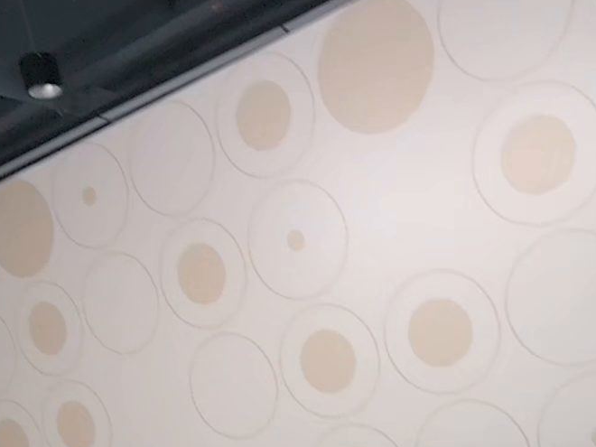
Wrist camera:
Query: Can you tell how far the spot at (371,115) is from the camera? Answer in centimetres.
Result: About 55.6cm.
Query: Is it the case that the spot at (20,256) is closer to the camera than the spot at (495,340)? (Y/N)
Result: N.
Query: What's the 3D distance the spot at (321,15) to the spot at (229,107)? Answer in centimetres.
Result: About 11.5cm.
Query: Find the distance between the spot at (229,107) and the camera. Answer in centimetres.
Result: About 61.6cm.
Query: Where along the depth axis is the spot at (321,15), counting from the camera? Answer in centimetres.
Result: About 57.7cm.
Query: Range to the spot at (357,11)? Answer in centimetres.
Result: About 56.2cm.
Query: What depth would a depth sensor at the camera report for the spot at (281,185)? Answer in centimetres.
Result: About 59.3cm.
